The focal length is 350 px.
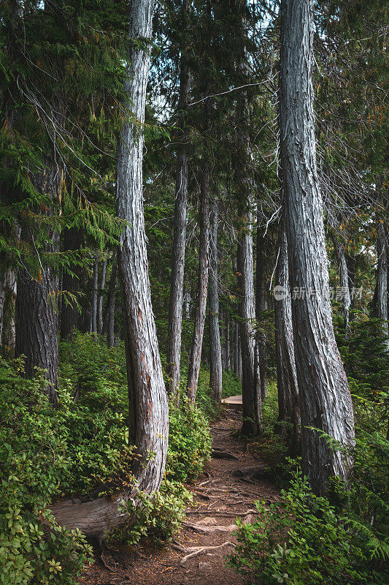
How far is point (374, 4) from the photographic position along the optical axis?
17.1 feet

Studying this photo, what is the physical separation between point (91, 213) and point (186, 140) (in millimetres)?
4821

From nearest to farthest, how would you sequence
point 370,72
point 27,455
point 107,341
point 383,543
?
point 383,543 < point 27,455 < point 370,72 < point 107,341

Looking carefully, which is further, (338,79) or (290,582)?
(338,79)

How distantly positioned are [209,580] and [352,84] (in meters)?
7.60

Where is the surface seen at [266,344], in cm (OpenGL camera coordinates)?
(204, -145, -976)

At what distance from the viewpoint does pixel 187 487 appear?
634cm

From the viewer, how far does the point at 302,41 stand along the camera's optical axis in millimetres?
4730

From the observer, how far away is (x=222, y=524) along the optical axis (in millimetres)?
5133

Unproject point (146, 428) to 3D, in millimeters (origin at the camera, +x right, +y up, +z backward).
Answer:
(-637, -1801, -4582)

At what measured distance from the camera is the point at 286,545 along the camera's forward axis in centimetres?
290

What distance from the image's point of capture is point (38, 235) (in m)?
4.45

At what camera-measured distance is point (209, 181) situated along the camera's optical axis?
30.8 feet

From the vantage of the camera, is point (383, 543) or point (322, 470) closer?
point (383, 543)

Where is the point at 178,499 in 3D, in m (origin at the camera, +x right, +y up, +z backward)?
(-0.23, -2.99, -5.02)

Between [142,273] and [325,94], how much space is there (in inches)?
193

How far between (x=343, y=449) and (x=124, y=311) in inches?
122

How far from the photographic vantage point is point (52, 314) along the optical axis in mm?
5559

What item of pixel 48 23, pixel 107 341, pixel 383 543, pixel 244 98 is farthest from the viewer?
pixel 107 341

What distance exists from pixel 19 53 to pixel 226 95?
4.65 m

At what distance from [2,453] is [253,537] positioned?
2.55 metres

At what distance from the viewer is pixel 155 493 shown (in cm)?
451

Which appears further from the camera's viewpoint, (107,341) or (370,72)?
(107,341)
